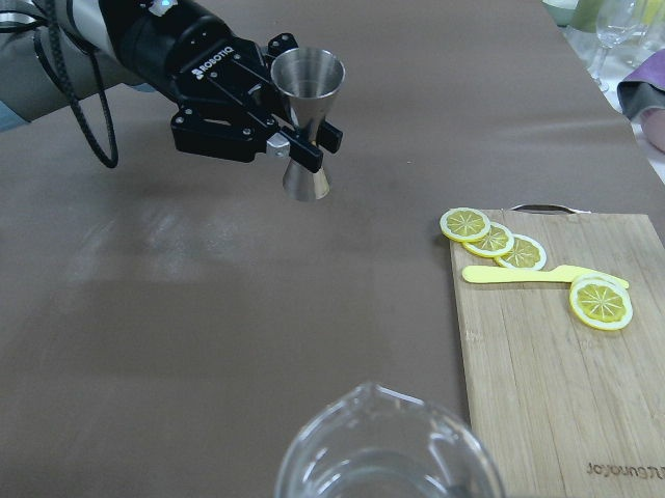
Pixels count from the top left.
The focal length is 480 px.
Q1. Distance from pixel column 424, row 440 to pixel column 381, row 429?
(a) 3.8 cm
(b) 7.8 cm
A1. (a)

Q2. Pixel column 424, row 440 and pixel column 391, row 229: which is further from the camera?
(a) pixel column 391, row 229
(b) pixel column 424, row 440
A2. (a)

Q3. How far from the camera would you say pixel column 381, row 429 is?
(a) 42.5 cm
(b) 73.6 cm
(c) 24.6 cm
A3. (a)

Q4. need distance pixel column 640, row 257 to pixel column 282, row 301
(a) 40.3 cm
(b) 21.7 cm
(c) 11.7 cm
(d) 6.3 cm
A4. (a)

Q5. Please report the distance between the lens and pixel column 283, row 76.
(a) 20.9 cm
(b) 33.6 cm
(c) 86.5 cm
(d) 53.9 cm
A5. (b)

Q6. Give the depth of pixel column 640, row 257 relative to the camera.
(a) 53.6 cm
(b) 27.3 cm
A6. (a)

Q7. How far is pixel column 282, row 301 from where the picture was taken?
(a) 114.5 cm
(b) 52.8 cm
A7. (b)

